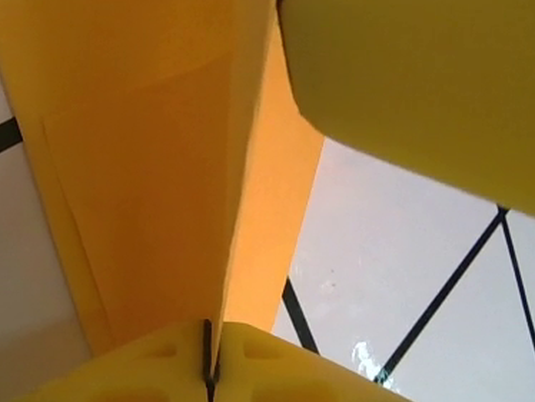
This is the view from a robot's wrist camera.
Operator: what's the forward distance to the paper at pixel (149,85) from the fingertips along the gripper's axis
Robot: Around 29 mm
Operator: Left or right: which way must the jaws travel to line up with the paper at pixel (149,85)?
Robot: Left
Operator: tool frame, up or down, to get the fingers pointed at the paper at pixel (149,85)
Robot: Up
